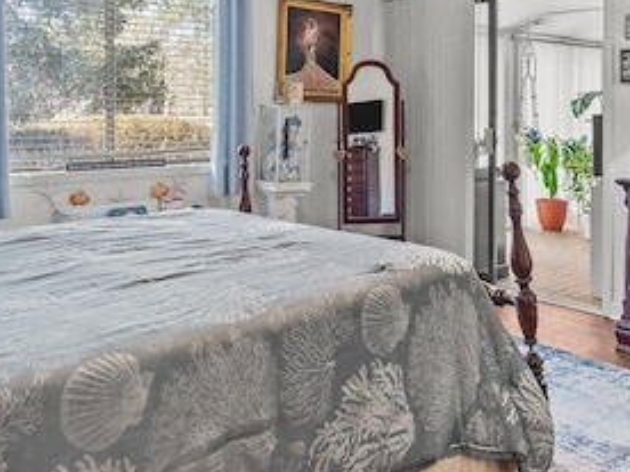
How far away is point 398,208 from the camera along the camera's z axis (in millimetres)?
5389

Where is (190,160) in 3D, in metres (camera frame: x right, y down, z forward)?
(-0.83, -0.53, 4.81)

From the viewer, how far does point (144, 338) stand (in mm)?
1536

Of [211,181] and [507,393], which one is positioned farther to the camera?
[211,181]

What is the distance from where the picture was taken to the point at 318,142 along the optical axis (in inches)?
211

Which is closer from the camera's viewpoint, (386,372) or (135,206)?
(386,372)

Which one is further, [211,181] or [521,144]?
[521,144]

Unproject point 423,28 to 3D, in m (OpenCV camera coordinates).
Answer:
(0.84, -1.60, 5.16)

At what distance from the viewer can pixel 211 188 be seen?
481 centimetres

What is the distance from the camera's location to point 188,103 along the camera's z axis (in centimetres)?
474

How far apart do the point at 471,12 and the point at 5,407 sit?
168 inches

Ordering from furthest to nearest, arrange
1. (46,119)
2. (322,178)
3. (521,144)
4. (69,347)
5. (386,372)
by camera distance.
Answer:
(521,144)
(322,178)
(46,119)
(386,372)
(69,347)

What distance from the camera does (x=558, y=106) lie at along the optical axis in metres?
7.56

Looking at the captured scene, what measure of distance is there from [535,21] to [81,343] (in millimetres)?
6373

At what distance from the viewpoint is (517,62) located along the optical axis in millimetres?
7150

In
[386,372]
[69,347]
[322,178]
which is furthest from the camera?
[322,178]

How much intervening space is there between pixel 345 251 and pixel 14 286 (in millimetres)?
942

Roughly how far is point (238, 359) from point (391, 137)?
388 centimetres

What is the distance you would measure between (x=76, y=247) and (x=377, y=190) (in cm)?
317

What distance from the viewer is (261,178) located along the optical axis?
501 centimetres

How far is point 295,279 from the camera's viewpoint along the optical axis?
1948mm

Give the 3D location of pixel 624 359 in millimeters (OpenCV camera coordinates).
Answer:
(1643, 641, 3704)

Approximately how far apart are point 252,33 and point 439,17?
1.40 m
